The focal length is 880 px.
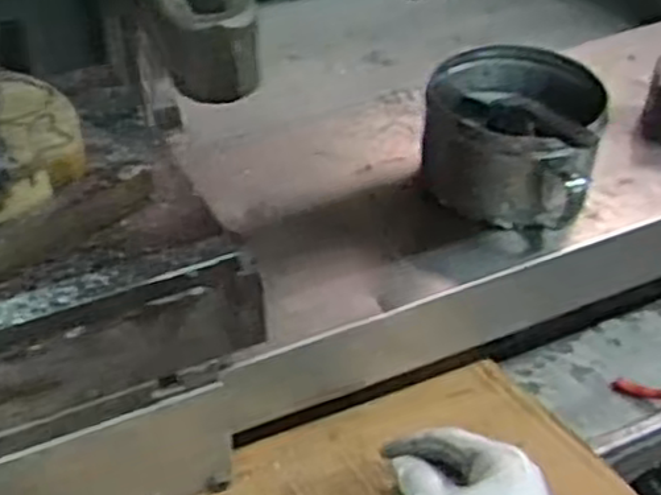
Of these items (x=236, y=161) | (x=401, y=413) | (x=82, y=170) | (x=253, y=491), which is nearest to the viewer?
(x=82, y=170)

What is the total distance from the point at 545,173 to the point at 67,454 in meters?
0.398

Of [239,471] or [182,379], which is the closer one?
[182,379]

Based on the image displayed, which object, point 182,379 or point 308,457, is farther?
point 308,457

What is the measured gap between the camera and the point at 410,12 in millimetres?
1226

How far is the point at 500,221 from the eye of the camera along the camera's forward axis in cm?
69.6

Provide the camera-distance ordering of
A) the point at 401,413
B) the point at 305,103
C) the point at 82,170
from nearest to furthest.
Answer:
the point at 82,170
the point at 401,413
the point at 305,103

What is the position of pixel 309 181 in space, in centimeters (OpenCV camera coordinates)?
(-1.9, -5.7, 76.2)

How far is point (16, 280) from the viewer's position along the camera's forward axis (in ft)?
1.543

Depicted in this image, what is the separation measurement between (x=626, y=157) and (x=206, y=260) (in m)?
0.434

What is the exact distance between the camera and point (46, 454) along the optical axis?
57.9 centimetres

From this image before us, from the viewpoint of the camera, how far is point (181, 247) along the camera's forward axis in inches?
19.46

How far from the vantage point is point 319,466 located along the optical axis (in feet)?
2.057

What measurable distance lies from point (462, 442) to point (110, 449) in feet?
0.793

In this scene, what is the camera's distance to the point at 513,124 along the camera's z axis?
0.716 meters

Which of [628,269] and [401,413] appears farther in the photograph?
[628,269]

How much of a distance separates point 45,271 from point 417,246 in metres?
0.341

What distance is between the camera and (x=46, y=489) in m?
0.572

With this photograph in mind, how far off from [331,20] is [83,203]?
762 millimetres

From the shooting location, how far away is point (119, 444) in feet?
1.984

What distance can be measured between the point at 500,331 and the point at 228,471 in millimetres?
339

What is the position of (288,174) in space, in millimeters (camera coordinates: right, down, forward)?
(-37, -64, 771)

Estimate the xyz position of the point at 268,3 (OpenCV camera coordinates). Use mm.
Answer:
(-87, -340, 1224)
